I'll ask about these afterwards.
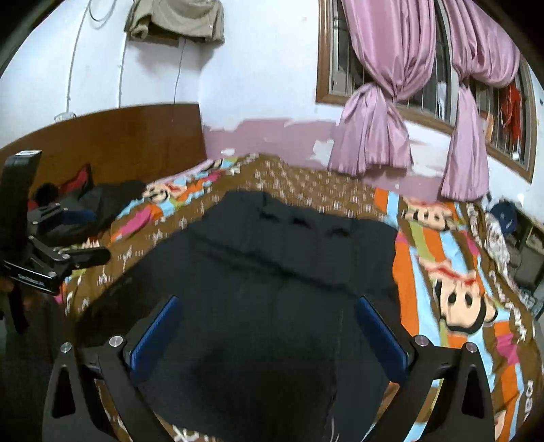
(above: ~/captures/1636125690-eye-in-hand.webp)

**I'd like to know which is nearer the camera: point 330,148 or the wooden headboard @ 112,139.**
the wooden headboard @ 112,139

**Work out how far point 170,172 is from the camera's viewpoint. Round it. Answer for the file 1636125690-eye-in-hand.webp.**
roughly 123 centimeters

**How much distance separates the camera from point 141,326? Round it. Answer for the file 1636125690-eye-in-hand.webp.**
roughly 7 centimeters

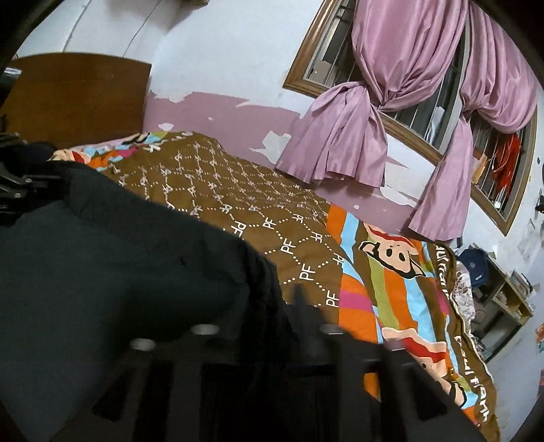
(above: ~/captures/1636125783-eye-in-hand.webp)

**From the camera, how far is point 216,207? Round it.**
roughly 46 centimeters

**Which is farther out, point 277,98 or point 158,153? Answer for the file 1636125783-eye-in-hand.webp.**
point 277,98

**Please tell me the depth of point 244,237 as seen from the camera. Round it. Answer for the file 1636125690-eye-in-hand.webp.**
roughly 46 centimeters

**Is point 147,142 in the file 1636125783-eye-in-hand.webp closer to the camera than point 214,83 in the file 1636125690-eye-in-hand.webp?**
yes

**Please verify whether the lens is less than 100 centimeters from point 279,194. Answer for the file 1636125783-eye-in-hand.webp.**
yes

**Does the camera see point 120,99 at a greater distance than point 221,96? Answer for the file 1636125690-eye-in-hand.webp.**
no

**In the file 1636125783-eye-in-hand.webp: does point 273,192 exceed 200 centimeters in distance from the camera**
no

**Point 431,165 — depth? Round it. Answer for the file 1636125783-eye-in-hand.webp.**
roughly 80 centimeters

